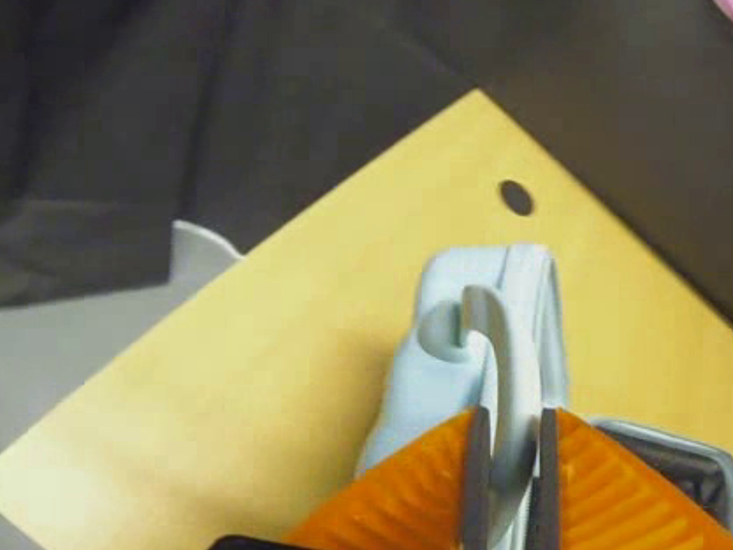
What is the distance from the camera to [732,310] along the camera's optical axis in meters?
0.698

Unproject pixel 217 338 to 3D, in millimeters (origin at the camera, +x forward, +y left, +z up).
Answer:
(389, 107, -53)

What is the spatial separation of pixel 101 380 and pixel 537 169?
589 millimetres

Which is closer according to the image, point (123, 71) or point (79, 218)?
point (123, 71)

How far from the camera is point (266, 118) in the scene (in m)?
0.914

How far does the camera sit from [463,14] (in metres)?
0.636

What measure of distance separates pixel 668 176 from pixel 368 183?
0.389 m

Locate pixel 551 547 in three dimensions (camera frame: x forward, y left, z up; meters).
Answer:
(0.085, -0.027, -0.056)

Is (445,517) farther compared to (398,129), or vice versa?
(398,129)

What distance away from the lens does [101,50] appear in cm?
65.1

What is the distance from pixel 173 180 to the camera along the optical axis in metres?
1.000

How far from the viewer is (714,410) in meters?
0.589

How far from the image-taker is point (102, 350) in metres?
1.029

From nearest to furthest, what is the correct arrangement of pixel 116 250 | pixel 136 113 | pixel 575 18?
1. pixel 575 18
2. pixel 136 113
3. pixel 116 250

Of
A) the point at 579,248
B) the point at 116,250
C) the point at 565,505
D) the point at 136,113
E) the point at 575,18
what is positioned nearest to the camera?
the point at 565,505

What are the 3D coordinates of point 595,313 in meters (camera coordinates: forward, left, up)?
(0.592, -0.251, -0.055)

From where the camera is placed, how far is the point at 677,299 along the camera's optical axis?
0.683m

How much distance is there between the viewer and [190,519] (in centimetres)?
31.3

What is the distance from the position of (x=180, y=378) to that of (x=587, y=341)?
1.349 feet

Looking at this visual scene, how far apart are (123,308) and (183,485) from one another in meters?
0.858

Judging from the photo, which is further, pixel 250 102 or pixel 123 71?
pixel 250 102

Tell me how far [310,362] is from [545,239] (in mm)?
345

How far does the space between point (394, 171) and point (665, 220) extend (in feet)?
1.259
